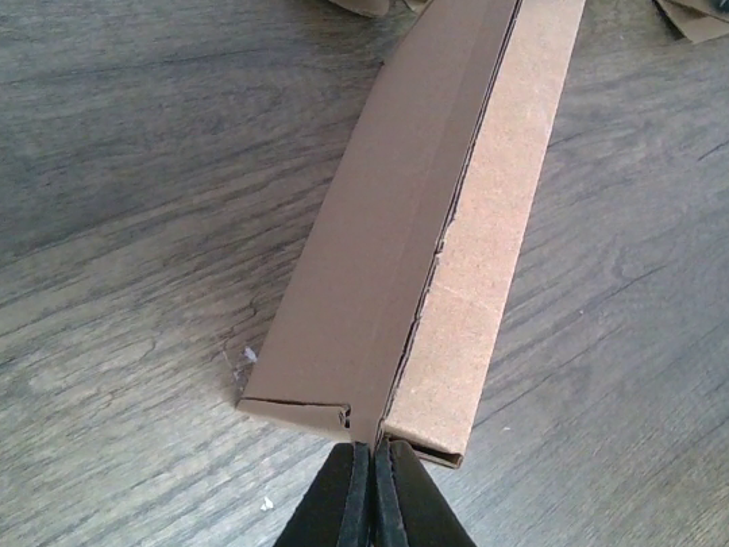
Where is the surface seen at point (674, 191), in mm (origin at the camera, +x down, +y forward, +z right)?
(-60, 384, 228)

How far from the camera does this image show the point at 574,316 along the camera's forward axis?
32.1 cm

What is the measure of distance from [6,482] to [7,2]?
7.64 inches

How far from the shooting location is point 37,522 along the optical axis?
19.3cm

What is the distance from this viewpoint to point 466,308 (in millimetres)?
123

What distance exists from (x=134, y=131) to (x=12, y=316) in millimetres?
92

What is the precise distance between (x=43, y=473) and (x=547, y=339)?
0.26 meters

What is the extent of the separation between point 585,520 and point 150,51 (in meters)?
0.34

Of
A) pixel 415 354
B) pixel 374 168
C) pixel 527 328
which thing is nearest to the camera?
pixel 415 354

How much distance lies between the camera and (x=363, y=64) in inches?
11.47

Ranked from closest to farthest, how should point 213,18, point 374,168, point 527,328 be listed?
point 374,168 < point 213,18 < point 527,328

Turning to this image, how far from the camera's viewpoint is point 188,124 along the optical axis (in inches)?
9.64

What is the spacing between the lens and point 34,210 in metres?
0.21

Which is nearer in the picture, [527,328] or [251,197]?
[251,197]

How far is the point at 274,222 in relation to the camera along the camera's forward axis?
0.25 m

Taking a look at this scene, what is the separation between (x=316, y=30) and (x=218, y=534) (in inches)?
9.81

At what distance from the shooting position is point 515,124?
138mm

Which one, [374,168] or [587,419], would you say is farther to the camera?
[587,419]

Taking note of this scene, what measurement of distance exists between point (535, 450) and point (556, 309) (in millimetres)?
83

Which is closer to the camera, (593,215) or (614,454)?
(614,454)

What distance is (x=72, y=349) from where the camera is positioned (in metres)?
0.21

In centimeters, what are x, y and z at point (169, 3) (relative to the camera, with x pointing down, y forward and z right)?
(-12.8, 25.2, -9.3)

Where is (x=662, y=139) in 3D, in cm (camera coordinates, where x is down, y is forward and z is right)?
(-9.9, 38.9, 22.1)
